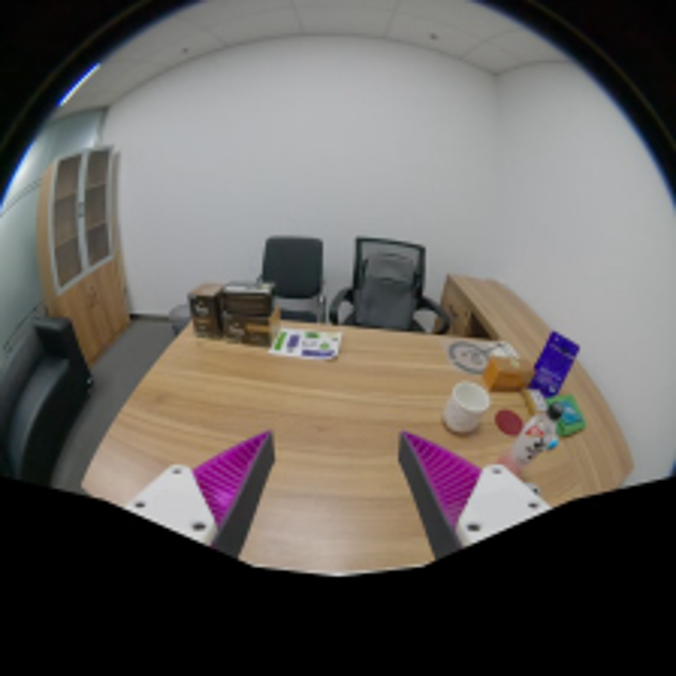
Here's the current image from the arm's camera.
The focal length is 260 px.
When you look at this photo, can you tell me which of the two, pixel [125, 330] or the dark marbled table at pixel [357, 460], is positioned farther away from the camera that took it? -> Dark marbled table not found
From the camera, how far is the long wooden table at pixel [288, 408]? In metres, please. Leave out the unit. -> 0.56
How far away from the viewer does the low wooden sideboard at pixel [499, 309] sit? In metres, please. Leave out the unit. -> 1.13
